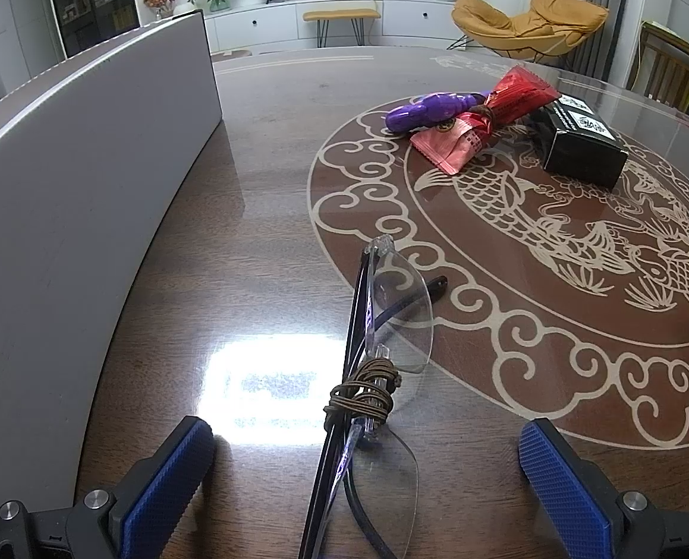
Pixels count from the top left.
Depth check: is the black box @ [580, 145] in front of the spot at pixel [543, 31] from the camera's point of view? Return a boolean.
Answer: True
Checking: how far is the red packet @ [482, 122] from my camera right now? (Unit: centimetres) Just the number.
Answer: 21.6
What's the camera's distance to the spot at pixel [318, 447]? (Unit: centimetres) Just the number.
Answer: 11.6
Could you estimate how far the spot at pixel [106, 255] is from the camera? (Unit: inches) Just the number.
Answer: 5.7
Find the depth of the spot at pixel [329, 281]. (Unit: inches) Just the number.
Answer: 6.5
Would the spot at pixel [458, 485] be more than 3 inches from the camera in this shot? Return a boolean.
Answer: True
